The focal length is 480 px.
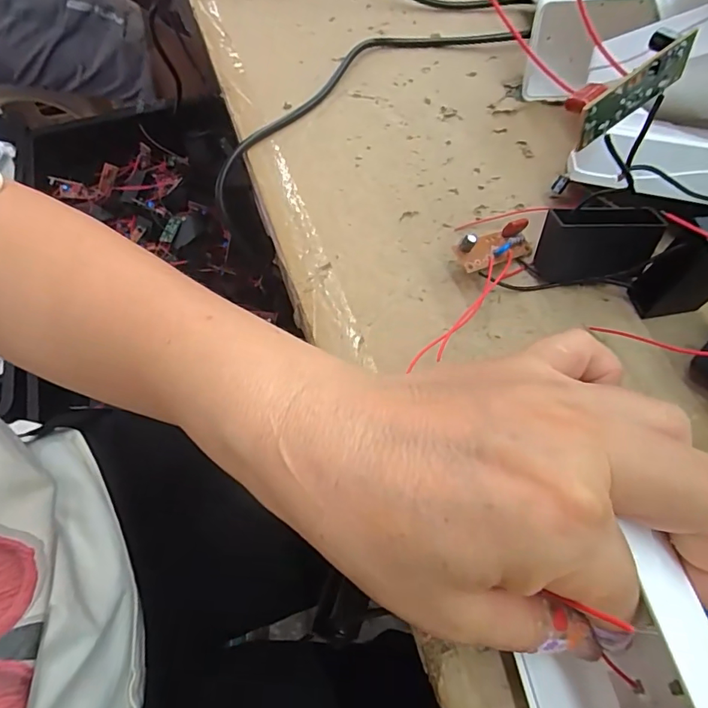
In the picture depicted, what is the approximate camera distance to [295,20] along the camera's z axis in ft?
1.156

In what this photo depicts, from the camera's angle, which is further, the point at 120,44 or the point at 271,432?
the point at 120,44

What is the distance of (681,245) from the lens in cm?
19.9

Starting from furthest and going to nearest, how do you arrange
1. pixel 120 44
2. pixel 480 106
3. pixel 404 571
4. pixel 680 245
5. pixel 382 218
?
pixel 120 44, pixel 480 106, pixel 382 218, pixel 680 245, pixel 404 571

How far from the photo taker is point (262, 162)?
27.9 centimetres

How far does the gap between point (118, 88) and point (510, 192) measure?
0.880 m

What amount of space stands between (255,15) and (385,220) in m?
0.225

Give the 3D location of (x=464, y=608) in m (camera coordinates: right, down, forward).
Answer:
(0.028, 0.064, 0.120)

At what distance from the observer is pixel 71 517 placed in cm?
29.9

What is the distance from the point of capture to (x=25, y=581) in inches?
8.81

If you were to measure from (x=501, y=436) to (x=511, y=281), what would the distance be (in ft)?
0.464

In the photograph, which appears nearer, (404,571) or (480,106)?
(404,571)

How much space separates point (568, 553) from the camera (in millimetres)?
105

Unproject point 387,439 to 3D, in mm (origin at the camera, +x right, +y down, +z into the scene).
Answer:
(9, 22, 125)

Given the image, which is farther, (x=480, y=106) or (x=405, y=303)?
(x=480, y=106)

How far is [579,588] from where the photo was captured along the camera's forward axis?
0.356ft

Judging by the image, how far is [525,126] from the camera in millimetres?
293

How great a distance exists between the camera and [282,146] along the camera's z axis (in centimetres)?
28.6

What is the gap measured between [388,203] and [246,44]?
0.616 ft

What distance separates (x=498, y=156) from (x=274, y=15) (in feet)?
0.688

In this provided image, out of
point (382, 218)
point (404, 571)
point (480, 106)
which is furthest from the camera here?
point (480, 106)

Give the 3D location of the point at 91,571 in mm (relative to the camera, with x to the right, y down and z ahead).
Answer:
(-148, 123, 271)

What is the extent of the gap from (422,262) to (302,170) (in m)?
0.093
